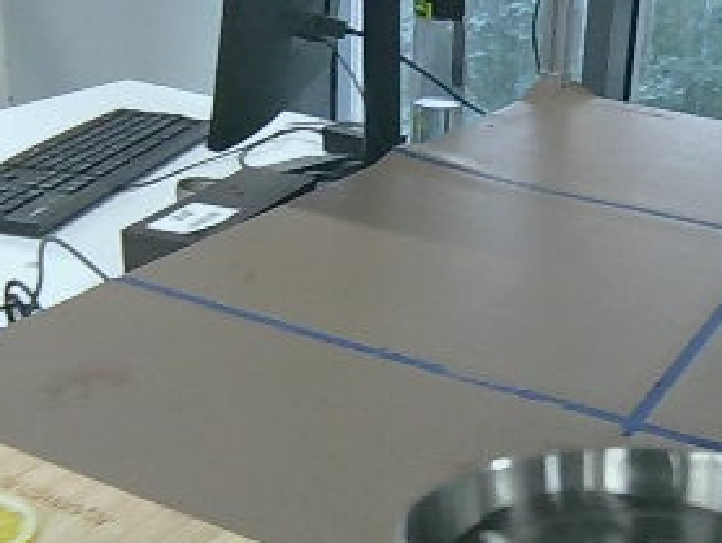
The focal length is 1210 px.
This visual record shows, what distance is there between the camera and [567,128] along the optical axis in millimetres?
1373

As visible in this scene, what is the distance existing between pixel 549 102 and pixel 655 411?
2.607 ft

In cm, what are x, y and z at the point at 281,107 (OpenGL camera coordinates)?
(-7.8, 16.5, -125.0)

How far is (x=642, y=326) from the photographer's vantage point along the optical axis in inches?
33.74

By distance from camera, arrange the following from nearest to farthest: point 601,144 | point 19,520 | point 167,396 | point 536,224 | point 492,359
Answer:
point 19,520
point 167,396
point 492,359
point 536,224
point 601,144

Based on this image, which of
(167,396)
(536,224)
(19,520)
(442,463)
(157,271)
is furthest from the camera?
(536,224)

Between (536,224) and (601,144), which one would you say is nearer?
(536,224)

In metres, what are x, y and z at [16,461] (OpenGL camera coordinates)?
(-0.172, -0.097, -0.641)

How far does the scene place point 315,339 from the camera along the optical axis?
82.6 centimetres

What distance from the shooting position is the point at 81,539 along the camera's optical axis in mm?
577

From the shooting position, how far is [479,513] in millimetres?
229

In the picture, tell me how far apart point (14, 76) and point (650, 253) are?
179.6 cm

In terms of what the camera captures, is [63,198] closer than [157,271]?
No

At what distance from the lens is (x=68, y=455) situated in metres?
0.681

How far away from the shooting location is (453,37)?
4.968 feet

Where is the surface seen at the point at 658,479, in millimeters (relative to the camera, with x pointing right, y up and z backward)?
(59, -42, -236)

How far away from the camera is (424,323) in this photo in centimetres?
85.3

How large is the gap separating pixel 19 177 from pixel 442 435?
821 mm

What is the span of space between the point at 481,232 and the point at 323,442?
0.383 meters

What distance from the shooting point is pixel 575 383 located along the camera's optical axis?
2.529ft

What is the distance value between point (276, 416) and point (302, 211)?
370 millimetres

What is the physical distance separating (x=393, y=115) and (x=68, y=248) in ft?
1.193

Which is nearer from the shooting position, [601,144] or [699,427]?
[699,427]
